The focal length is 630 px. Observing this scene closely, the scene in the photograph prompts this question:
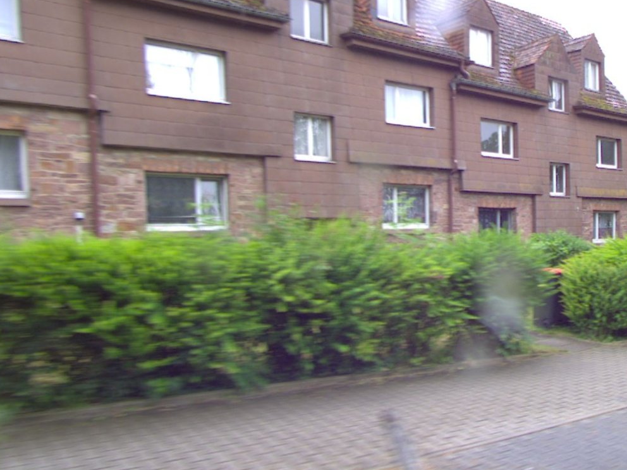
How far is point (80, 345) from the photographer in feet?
18.9

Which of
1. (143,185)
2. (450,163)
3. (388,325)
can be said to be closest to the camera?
(388,325)

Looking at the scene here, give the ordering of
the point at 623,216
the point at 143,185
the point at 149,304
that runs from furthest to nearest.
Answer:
the point at 623,216
the point at 143,185
the point at 149,304

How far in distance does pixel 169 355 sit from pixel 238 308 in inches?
27.8

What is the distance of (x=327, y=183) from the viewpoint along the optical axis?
1551 cm

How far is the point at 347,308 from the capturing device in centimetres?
649

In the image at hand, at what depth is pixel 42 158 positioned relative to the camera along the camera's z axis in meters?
12.6

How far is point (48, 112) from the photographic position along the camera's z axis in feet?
41.6

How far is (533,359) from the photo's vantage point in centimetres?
778

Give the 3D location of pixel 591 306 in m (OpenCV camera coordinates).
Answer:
(4.53, 1.12, 9.65)

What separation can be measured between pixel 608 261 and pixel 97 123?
9.82 m

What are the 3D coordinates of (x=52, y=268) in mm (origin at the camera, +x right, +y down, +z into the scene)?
(-1979, 257, 5268)

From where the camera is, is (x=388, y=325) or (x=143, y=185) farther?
(x=143, y=185)

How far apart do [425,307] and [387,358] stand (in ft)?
2.46

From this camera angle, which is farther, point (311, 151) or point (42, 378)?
point (311, 151)

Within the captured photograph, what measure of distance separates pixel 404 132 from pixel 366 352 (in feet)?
35.0

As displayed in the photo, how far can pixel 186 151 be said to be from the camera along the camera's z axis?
13965 millimetres

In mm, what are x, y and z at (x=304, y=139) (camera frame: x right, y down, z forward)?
(-157, -2222, 15542)

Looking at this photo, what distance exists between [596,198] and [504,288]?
16.1 meters

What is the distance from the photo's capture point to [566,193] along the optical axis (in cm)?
2033

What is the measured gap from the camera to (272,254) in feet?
20.1

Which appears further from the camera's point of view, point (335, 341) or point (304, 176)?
point (304, 176)

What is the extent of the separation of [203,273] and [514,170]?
50.0 feet
